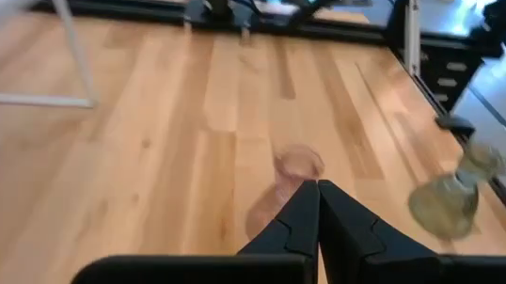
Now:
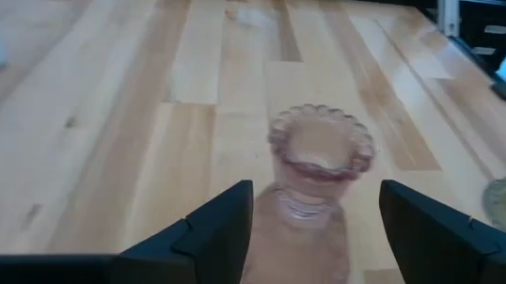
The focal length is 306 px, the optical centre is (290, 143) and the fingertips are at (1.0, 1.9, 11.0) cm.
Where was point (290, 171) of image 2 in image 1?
[283, 178]
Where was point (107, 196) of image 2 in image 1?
[175, 192]
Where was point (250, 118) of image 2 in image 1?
[259, 141]
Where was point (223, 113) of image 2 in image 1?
[241, 138]
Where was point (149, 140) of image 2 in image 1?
[195, 156]
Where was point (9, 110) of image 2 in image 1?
[106, 135]
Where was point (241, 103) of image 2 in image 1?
[253, 131]
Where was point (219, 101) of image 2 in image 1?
[238, 129]
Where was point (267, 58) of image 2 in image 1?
[271, 96]
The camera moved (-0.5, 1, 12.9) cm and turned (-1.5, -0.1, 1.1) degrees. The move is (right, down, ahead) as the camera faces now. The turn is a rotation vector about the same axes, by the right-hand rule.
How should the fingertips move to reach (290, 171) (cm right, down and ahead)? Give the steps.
Same point in image 1: (283, 178)
Lens distortion: small
Without the rotation = (283, 178) rotated by (1.5, 0.1, -1.1) degrees = (284, 170)
Parallax in x = 284 − 290 = -6 px, too small to triangulate
Estimated depth ≈ 11.9 cm
Right of the camera = (x − centre x) × depth / focal length = (290 − 290) × 11.9 / 306 = 0.0 cm
Down from the camera = (y − centre y) × depth / focal length = (171 − 143) × 11.9 / 306 = 1.1 cm
Offset = (right, down, depth) − fingertips = (0.0, 1.1, 11.9) − (1.0, 1.9, 11.0) = (-1.0, -0.8, 0.9) cm
Between the fingers? maybe
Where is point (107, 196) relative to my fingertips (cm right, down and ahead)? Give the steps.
Same point in image 1: (175, 192)
Lens distortion: small
Without the rotation = (175, 192) rotated by (1.5, 0.1, -1.1) degrees = (177, 186)
Parallax in x = 177 − 107 = 70 px
Pixels from centre = 177 − 290 = -113 px
Depth = (focal length × move right − pixels from centre × move ahead) / parallax = (306 × (-0.5) − (-113) × 12.9) / 70 = (-153 − (-1457.7)) / 70 = 1304.7 / 70 = 18.6 cm
Right of the camera = (x − centre x) × depth / focal length = (107 − 290) × 18.6 / 306 = -11.1 cm
Down from the camera = (y − centre y) × depth / focal length = (196 − 143) × 18.6 / 306 = 3.2 cm
Offset = (right, down, depth) − fingertips = (-11.1, 3.2, 18.6) − (1.0, 1.9, 11.0) = (-12.1, 1.3, 7.6) cm
Between the fingers? no
